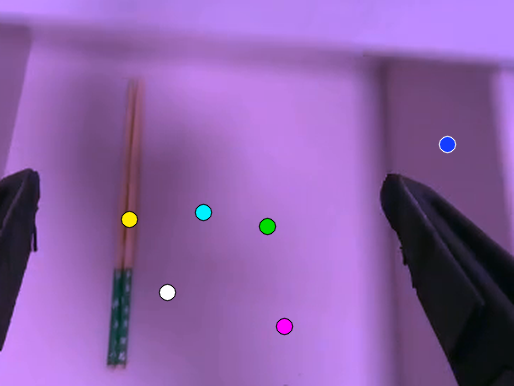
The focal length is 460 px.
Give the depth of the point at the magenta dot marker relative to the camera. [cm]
35.7 centimeters

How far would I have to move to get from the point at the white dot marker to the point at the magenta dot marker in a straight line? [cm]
9.2 centimeters

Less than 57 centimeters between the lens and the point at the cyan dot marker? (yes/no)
Yes

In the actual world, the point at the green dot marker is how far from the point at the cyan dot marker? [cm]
5.2 centimeters

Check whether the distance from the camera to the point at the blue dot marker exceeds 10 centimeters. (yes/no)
Yes

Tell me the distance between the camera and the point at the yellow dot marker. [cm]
35.8 centimeters

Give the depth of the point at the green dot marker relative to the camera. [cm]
37.9 centimeters

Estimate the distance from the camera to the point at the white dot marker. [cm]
34.9 centimeters

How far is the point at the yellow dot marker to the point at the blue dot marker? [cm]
23.0 centimeters

